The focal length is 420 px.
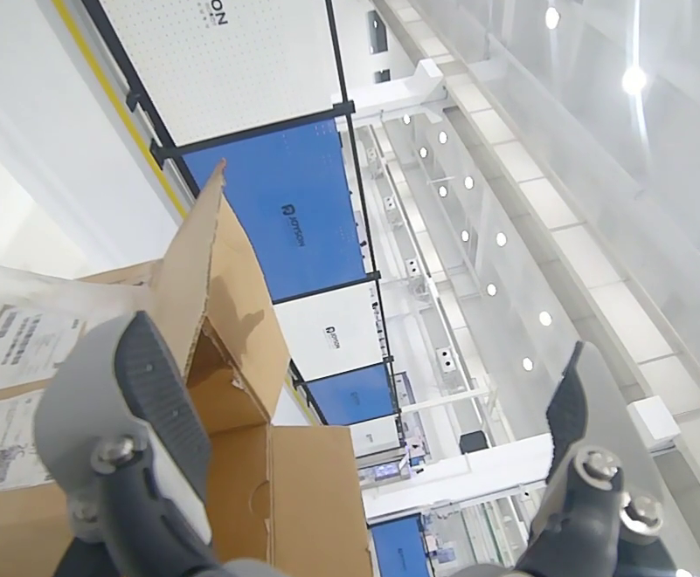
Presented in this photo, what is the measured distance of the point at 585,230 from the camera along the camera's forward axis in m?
5.590

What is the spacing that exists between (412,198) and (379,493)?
522.8 centimetres

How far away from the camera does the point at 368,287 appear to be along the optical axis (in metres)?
3.573

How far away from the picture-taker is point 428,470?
230.31 inches

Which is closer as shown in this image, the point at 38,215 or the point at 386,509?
the point at 38,215

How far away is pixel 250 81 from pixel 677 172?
451.1cm

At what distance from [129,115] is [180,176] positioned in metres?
0.445

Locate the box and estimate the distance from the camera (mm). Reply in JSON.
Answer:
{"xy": [310, 511], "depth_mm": 507}

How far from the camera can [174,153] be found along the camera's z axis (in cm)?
253.1

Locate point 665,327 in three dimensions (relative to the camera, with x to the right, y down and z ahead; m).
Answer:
(3.722, 0.457, 4.691)

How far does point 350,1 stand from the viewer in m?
8.185

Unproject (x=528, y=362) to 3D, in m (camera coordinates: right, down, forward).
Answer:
(2.956, 1.230, 6.729)

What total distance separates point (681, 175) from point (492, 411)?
4.283 meters

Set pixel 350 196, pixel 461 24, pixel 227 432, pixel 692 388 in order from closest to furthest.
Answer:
pixel 227 432 < pixel 350 196 < pixel 692 388 < pixel 461 24

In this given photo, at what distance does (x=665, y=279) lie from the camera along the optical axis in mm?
4700

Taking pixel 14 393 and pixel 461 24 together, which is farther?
pixel 461 24

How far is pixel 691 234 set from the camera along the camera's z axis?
4.322 metres

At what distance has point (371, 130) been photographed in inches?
317.80
